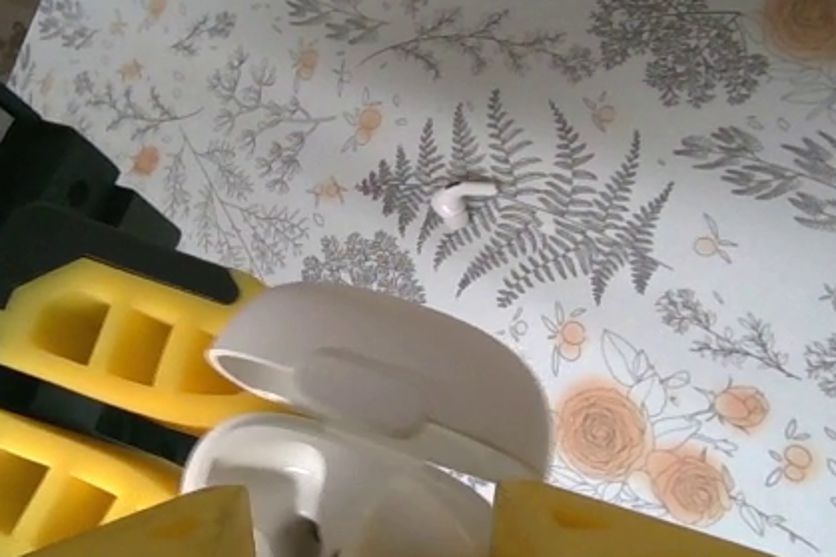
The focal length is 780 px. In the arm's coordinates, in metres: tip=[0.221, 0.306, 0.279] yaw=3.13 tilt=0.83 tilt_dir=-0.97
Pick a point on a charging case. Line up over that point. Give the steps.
Charging case: pixel (404, 396)
Going straight down, the gripper lands at: (381, 515)
Gap right in the image ~ 0.008 m
Gap up in the image ~ 0.014 m
Image right, in the arm's axes = (cos(yaw), sin(yaw)) = (cos(3.13), sin(3.13)) = (-1.000, 0.012)
Image up, in the arm's axes = (-sin(yaw), cos(yaw)) = (-0.012, -1.000)
Move = gap right * image right + gap up * image up = 0.008 * (-1.000, 0.012) + 0.014 * (-0.012, -1.000) = (-0.008, -0.014) m
New position = tip + move = (0.221, 0.306) + (-0.008, -0.014) = (0.213, 0.292) m
Distance to move = sqrt((-0.008)**2 + (-0.014)**2) = 0.016 m
Already lined up (within 0.02 m)? 0.016 < 0.02, so yes
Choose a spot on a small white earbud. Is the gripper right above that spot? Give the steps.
Small white earbud: pixel (447, 202)
Going straight down, the gripper lands at: (381, 515)
Gap right in the image ~ -0.105 m (measured in the arm's xy plane; from this camera angle, the point appears right of the landing spot)
Gap up in the image ~ 0.101 m
Image right, in the arm's axes = (cos(yaw), sin(yaw)) = (cos(3.13), sin(3.13)) = (-1.000, 0.012)
Image up, in the arm's axes = (-sin(yaw), cos(yaw)) = (-0.012, -1.000)
Move = gap right * image right + gap up * image up = -0.105 * (-1.000, 0.012) + 0.101 * (-0.012, -1.000) = (0.104, -0.102) m
New position = tip + move = (0.221, 0.306) + (0.104, -0.102) = (0.325, 0.204) m
Distance to move = sqrt(0.104**2 + (-0.102)**2) = 0.146 m
Lined up (within 0.02 m)? 0.146 >= 0.02, so no
